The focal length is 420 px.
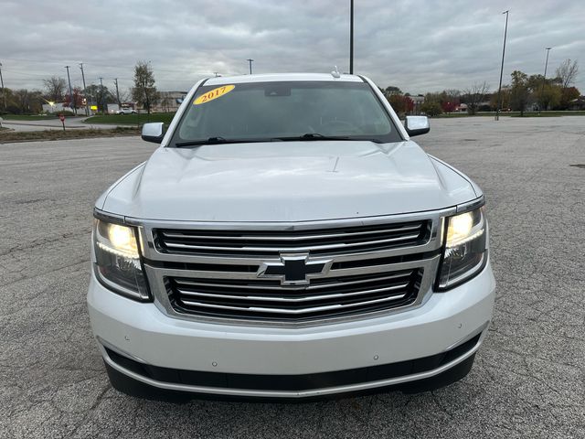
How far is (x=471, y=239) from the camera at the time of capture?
1.98 metres

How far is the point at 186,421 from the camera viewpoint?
218 centimetres

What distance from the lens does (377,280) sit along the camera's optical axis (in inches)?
71.9

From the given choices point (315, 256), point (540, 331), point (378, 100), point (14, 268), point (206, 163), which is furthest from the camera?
point (14, 268)

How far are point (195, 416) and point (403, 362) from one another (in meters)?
1.14

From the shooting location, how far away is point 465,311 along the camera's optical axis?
6.14ft

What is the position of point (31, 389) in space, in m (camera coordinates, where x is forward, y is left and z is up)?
(2.48, 1.52, -0.99)

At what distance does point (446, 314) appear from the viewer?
1826mm

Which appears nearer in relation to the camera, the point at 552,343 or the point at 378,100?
the point at 552,343

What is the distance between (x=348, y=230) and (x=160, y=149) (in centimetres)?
179

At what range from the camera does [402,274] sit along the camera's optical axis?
1844 mm

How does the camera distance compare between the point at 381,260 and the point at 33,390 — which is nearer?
the point at 381,260

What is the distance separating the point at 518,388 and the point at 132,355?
208 cm

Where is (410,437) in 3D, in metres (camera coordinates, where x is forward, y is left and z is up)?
(2.06, -0.57, -1.06)

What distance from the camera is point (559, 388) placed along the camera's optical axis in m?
2.39

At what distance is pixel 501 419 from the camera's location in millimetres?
2170

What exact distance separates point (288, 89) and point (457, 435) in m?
2.80

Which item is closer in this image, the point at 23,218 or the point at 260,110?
the point at 260,110

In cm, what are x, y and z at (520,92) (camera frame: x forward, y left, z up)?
(6944, -3729, 2070)

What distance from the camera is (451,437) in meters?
2.06

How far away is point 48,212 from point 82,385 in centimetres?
493

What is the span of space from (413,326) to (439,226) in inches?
17.2

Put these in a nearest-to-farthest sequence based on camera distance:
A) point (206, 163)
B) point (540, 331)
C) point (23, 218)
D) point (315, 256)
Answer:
point (315, 256)
point (206, 163)
point (540, 331)
point (23, 218)
